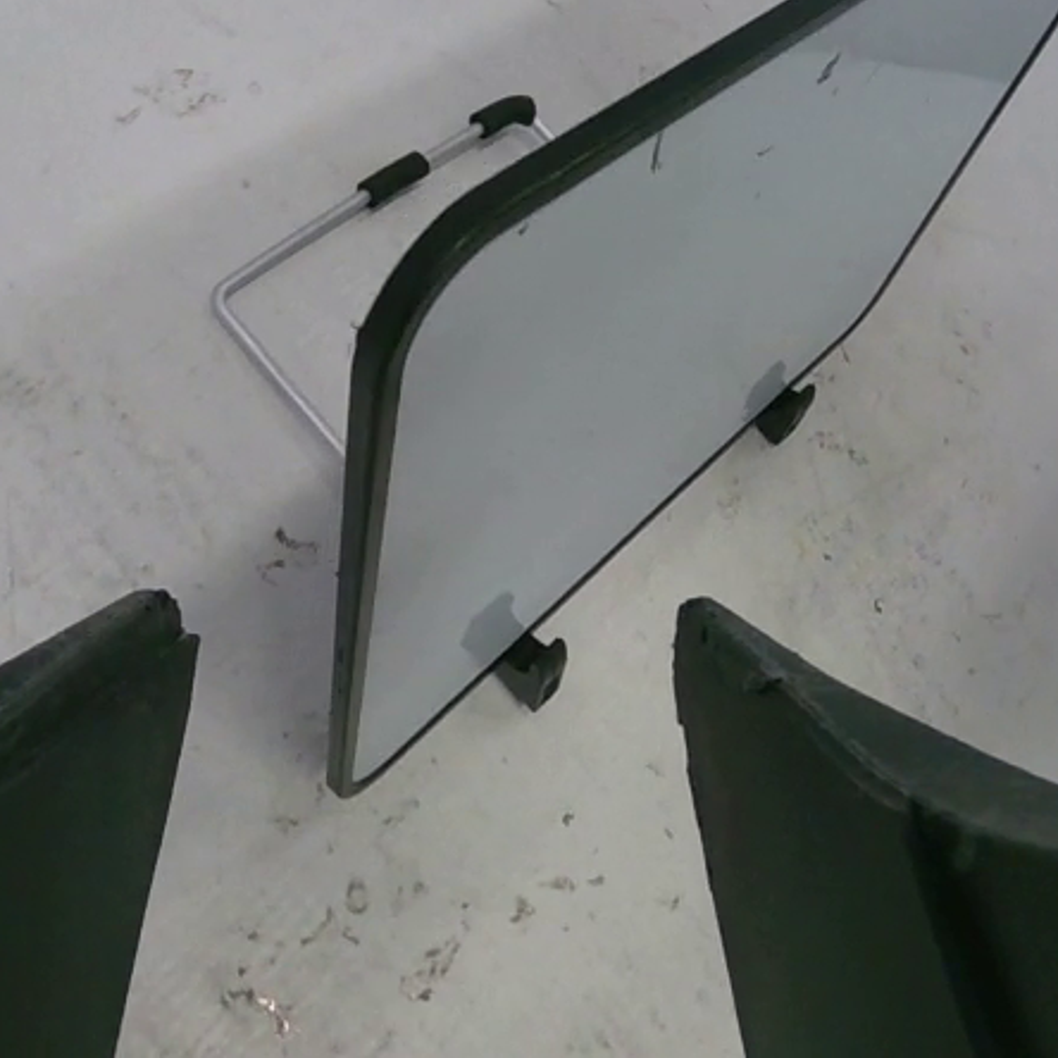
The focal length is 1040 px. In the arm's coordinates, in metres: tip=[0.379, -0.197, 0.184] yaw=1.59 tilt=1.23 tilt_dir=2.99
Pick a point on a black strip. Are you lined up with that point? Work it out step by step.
Black strip: at (551, 170)
Spot straight below the gripper: (188, 717)
Offset right in the picture ≈ 0.000 m
Offset up in the picture ≈ 0.050 m
Picture right, in the arm's axes = (cos(yaw), sin(yaw)) = (cos(1.59), sin(1.59)) = (-0.019, 1.000)
Picture up, in the arm's axes = (-sin(yaw), cos(yaw)) = (-1.000, -0.019)
Move = offset right * picture right + offset up * picture up = 0.000 * (-0.019, 1.000) + 0.050 * (-1.000, -0.019) = (-0.050, -0.001) m
New position = tip + move = (0.379, -0.197) + (-0.050, -0.001) = (0.329, -0.198) m
Length of the move = sqrt((-0.050)^2 + (-0.001)^2) = 0.050 m
Lined up (within 0.02 m)? 0.050 >= 0.02, so no
